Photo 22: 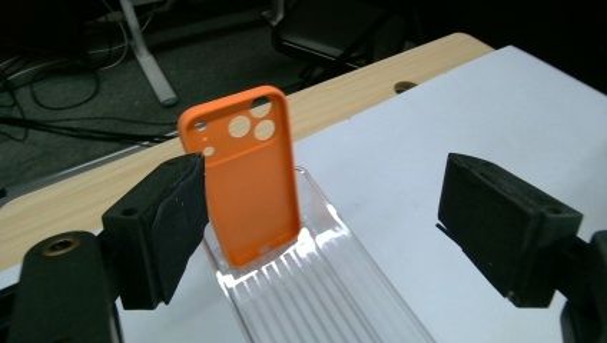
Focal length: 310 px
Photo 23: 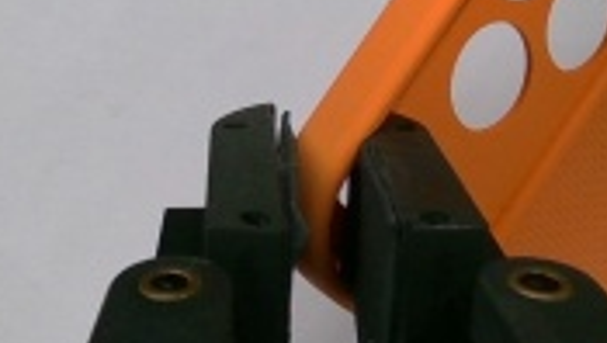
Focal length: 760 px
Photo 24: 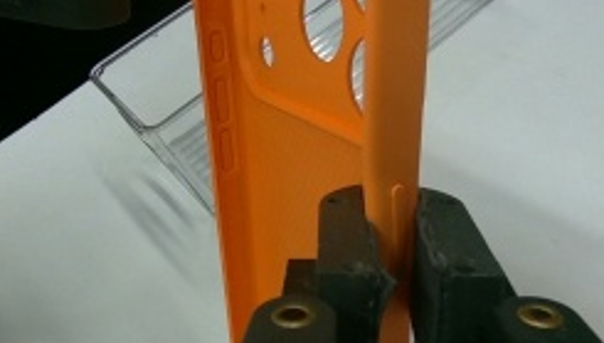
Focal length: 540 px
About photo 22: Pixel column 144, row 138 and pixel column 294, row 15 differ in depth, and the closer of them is pixel column 294, row 15.
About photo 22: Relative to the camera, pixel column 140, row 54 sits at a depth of 56.0in.
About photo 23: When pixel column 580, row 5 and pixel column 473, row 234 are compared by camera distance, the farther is pixel column 580, row 5.
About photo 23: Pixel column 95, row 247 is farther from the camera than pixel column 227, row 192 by 7.5in.
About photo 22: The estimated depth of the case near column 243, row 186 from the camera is 9.4in.
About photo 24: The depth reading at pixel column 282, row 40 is 4.3in.
